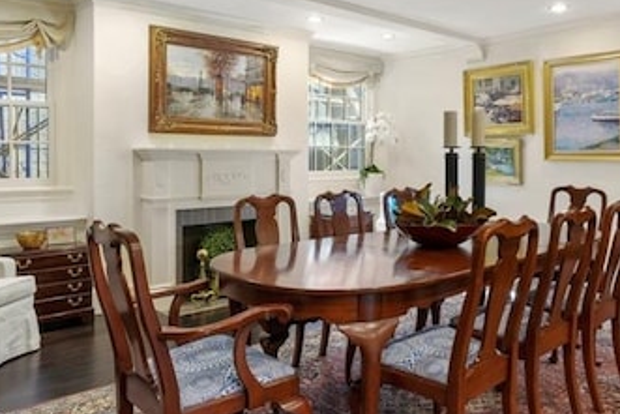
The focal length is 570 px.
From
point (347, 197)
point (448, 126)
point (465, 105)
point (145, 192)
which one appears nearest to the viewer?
point (448, 126)

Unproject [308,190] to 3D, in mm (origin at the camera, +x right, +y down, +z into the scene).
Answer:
(11, -189, 6077)

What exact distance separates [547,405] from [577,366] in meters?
0.58

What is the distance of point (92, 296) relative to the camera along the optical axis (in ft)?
14.9

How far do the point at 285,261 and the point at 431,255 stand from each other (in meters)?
0.67

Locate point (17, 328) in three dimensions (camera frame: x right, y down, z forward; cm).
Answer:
(-170, 71, 379)

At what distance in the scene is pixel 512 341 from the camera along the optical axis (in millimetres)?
2046

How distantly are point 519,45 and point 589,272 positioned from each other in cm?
358

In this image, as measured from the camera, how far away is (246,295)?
225 cm

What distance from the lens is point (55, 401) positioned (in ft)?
10.1

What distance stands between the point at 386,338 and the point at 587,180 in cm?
382

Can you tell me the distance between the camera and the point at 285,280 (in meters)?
2.21

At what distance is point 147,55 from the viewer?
15.7 feet

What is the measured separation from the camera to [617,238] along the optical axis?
2.56m

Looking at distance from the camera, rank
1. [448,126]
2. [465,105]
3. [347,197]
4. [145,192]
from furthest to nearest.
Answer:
[465,105] → [145,192] → [347,197] → [448,126]

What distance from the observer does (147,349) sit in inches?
75.0

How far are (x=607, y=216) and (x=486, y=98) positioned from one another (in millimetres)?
3513

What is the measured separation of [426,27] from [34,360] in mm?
4021

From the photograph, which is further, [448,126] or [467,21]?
[467,21]

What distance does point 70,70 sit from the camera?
484cm

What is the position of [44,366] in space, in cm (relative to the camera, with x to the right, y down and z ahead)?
(-148, 89, 362)

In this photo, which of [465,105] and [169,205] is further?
[465,105]
